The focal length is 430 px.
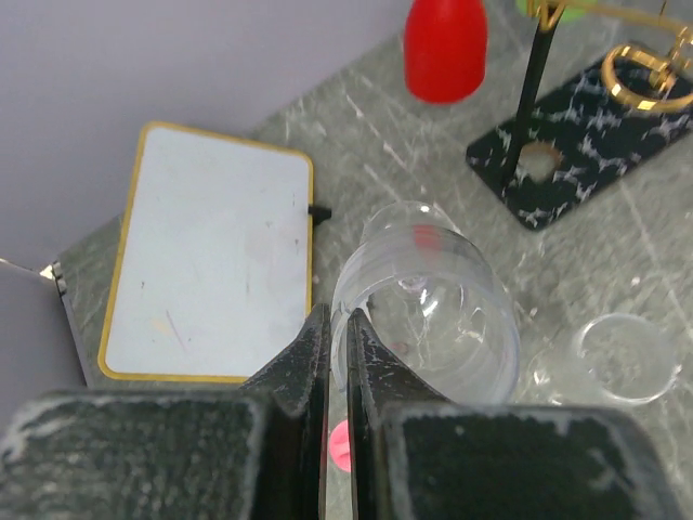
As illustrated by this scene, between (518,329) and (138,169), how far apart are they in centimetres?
46.2

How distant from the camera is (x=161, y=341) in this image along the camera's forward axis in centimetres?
42.7

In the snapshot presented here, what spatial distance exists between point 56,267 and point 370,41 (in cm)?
59.1

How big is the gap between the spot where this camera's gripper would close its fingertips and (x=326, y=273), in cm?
38.9

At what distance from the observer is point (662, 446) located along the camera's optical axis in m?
0.400

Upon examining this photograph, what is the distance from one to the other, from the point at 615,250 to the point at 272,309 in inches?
15.38

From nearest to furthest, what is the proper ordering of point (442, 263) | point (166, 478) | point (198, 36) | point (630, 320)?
point (166, 478), point (442, 263), point (630, 320), point (198, 36)

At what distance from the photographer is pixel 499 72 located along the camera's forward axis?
22.97 inches

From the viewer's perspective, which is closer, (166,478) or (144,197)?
(166,478)

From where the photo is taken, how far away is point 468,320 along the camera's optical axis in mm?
171

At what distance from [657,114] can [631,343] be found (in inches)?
13.73

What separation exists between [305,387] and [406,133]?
549 mm

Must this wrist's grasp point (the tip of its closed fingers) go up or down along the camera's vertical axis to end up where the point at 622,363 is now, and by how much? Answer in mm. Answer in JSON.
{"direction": "down", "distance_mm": 53}

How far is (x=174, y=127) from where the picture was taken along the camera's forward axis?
51.2 cm

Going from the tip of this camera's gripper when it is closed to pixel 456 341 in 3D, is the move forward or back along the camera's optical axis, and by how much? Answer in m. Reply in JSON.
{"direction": "forward", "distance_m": 0.022}

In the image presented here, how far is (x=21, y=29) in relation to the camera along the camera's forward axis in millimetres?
410

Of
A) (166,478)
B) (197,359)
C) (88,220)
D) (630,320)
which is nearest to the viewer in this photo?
(166,478)

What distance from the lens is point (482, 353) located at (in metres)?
0.163

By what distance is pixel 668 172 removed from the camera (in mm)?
486

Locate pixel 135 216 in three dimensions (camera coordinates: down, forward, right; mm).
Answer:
(-51, 459, -228)

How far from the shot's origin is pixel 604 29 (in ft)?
1.868

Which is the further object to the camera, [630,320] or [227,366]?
[227,366]

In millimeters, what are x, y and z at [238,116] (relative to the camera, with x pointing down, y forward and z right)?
(-215, 621, -157)

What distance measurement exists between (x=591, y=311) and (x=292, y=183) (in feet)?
1.247

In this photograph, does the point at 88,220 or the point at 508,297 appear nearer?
the point at 508,297

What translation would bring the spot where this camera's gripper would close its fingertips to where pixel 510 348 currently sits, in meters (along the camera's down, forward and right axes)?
(0.012, 0.000, 0.057)

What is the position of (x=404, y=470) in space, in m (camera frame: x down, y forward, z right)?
(0.016, 0.033, 0.005)
